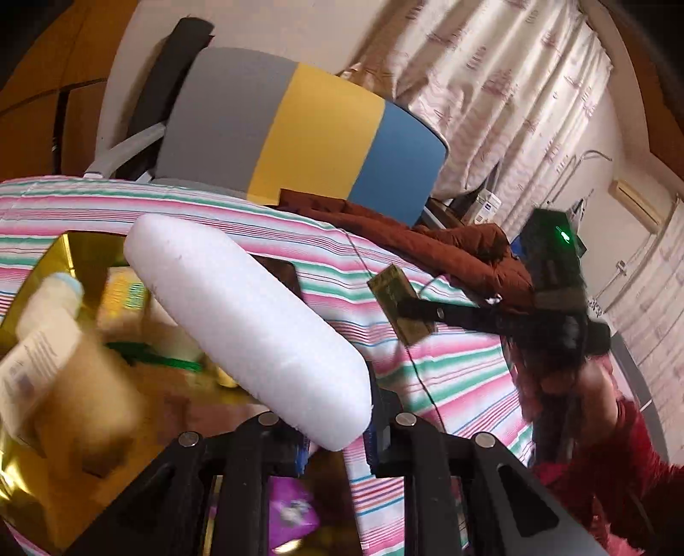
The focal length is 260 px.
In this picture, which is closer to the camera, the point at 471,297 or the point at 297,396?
the point at 297,396

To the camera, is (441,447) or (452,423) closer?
(441,447)

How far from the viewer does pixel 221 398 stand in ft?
0.571

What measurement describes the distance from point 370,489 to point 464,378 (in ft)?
0.765

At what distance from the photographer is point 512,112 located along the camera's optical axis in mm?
849

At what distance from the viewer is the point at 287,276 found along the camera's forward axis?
0.853ft

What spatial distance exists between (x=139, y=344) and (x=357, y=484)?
204 millimetres

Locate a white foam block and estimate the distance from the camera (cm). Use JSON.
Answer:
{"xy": [243, 321], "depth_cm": 6.3}

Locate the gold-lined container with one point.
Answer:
(64,252)

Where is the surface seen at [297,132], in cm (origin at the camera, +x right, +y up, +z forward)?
(-13.2, 56.3, 75.9)

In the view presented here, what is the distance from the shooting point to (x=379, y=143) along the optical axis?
33.94 inches

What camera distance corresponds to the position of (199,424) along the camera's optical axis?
13.6 cm

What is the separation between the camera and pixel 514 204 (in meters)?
1.309

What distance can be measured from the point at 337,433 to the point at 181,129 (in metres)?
0.971

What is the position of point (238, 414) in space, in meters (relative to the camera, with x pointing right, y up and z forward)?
(-0.062, -0.074, 0.148)

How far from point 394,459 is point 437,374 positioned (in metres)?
0.281

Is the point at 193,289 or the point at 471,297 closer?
the point at 193,289

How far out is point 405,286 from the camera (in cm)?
22.5

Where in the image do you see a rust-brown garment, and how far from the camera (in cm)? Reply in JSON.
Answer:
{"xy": [427, 239], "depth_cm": 51.9}

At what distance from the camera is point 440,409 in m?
0.272

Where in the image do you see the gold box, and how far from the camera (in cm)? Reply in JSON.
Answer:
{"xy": [391, 289], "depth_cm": 23.0}
